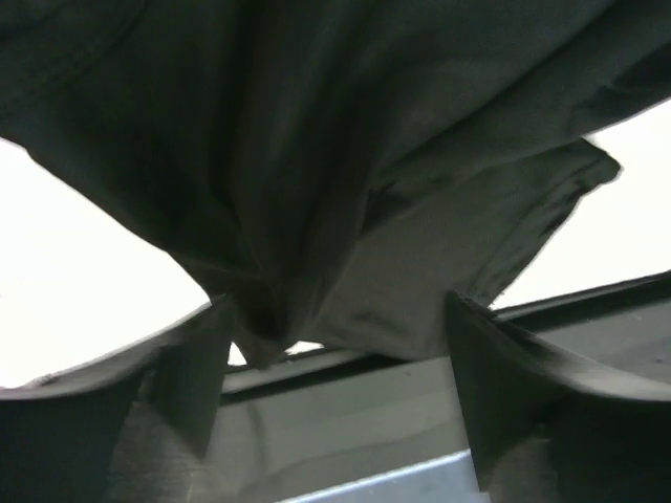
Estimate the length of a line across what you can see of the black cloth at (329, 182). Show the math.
True size: about 21.2 cm
Edges: (66, 182), (602, 182)
Size in pixels = 602 - 66 = 536 px
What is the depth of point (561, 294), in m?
0.23
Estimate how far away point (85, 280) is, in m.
0.16
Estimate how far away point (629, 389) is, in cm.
6.4
